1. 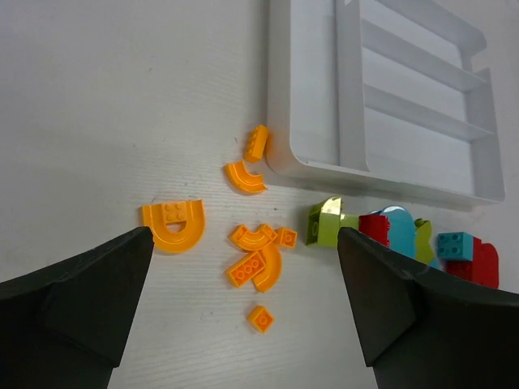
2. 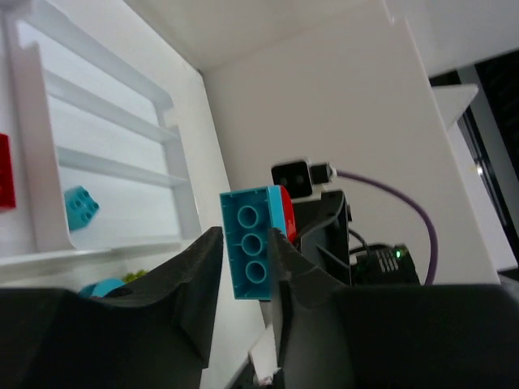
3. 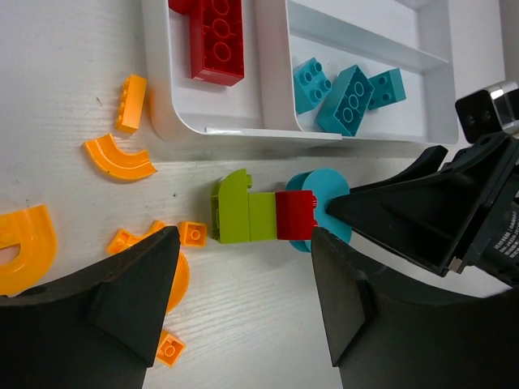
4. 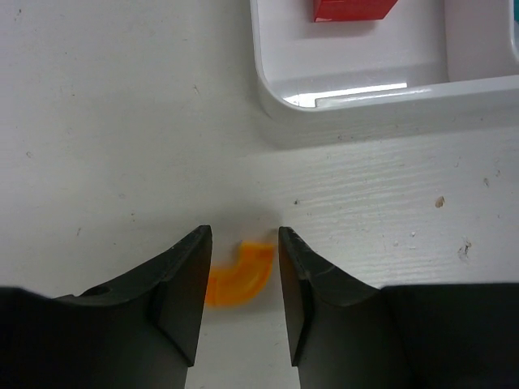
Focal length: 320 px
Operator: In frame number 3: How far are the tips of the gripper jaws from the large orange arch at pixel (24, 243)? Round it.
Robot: About 11 cm.
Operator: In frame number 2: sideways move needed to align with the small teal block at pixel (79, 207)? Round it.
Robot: Probably 17 cm to the left.
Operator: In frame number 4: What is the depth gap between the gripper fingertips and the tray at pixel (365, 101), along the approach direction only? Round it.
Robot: Roughly 1 cm.
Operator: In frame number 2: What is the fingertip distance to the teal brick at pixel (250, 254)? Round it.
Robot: Around 4 cm to the teal brick at pixel (250, 254).
